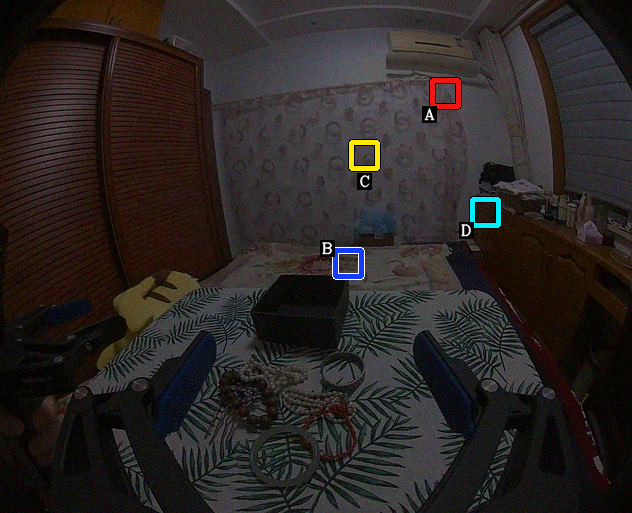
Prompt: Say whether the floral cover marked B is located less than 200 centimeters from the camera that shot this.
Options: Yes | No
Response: Yes

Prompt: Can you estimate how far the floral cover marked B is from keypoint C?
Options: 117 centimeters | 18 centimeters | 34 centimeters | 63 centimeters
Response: 117 centimeters

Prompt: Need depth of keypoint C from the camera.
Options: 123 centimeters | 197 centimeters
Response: 197 centimeters

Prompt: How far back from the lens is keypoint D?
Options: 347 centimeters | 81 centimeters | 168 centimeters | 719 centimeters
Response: 168 centimeters

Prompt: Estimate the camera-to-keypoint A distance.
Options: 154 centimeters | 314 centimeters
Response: 154 centimeters

